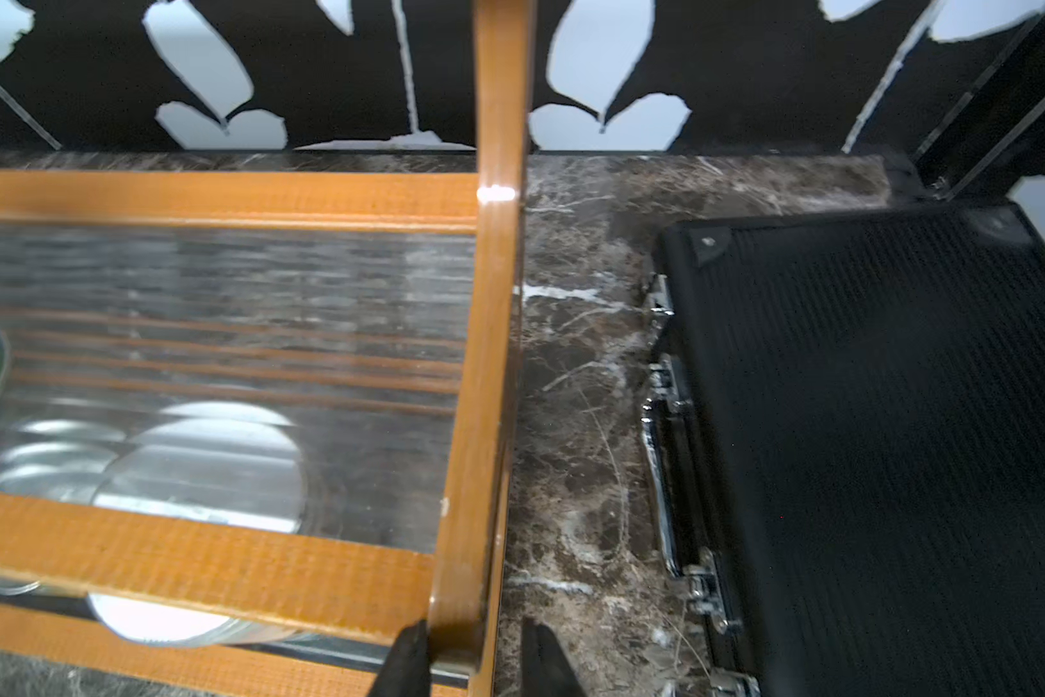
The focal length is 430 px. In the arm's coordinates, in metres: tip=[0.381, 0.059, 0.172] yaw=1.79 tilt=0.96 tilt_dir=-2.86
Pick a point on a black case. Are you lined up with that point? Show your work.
Black case: pixel (867, 410)
Where the gripper would land if lowered straight down: (473, 641)
Gap right in the picture ≈ 0.184 m
Gap up in the picture ≈ 0.094 m
Picture right, in the arm's axes = (cos(yaw), sin(yaw)) = (cos(1.79), sin(1.79)) = (-0.217, 0.976)
Picture up, in the arm's axes = (-sin(yaw), cos(yaw)) = (-0.976, -0.217)
Move = gap right * picture right + gap up * picture up = 0.184 * (-0.217, 0.976) + 0.094 * (-0.976, -0.217) = (-0.132, 0.159) m
Goal = tip + move = (0.381, 0.059) + (-0.132, 0.159) = (0.249, 0.218) m
Distance to move = sqrt((-0.132)^2 + 0.159^2) = 0.207 m
Lined up (within 0.02 m)? 0.207 >= 0.02, so no
